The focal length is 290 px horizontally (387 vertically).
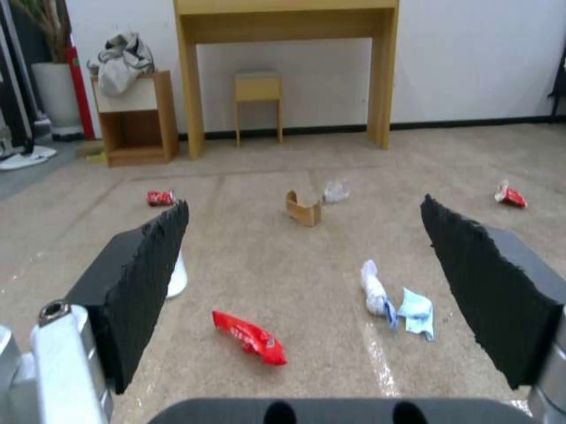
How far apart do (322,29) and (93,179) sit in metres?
1.70

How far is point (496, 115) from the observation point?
242.7 cm

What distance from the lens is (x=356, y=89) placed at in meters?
2.36

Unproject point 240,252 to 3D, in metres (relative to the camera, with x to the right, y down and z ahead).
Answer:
(-0.165, 0.114, 1.073)

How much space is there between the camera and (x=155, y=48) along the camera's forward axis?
2.19 meters

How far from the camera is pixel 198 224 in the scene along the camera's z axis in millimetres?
1266

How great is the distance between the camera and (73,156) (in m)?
2.14

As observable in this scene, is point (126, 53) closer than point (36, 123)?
Yes

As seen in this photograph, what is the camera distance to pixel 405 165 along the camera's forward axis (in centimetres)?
176.4

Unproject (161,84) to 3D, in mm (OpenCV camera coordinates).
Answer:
(-814, -635, 1888)

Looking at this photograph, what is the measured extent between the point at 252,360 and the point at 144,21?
220.2 centimetres

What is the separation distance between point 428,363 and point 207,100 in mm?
2143

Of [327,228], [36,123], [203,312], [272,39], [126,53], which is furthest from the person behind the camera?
[36,123]

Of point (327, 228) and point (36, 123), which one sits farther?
point (36, 123)

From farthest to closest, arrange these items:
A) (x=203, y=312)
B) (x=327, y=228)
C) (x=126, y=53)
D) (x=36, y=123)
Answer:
(x=36, y=123) > (x=126, y=53) > (x=327, y=228) > (x=203, y=312)

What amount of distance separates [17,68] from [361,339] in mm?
2989

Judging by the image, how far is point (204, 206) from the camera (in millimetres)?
1392

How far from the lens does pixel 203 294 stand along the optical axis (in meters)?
0.90

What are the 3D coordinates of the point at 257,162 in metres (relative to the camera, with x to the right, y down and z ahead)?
(-0.179, -0.249, 1.904)

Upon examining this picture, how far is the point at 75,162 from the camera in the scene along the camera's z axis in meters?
2.04

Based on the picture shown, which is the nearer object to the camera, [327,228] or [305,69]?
[327,228]

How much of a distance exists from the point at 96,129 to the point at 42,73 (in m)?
0.57

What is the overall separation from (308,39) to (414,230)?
4.827 ft
